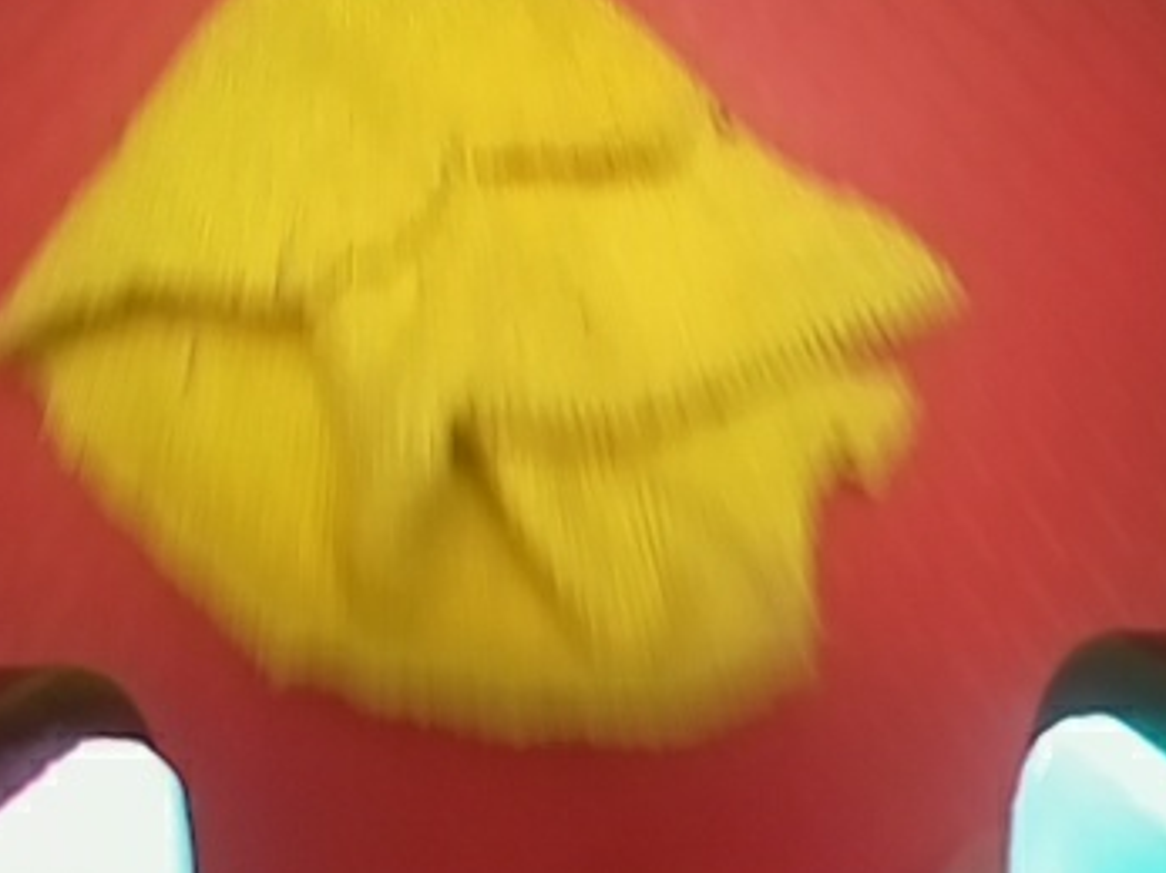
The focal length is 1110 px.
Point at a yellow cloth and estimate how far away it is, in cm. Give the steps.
Pixel: (472, 384)
Edges: (152, 93), (816, 634)
Size in the image = sqrt((816 - 152)^2 + (634 - 93)^2) = 856 px
Actual size ≈ 13.7 cm
Depth = focal length * actual size / size in the image = 1110 * 13.7 / 856 = 17.8 cm
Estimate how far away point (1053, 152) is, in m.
0.19
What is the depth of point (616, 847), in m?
0.18
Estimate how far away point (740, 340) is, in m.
0.18
